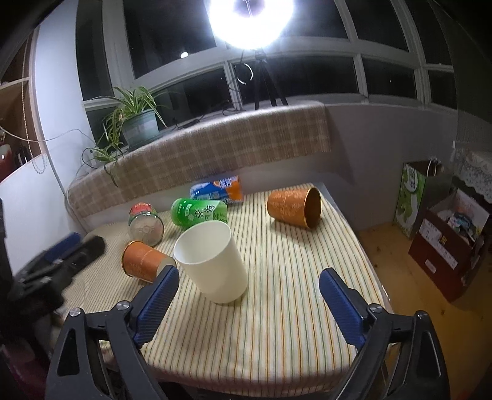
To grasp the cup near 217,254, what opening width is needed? 6.8 centimeters
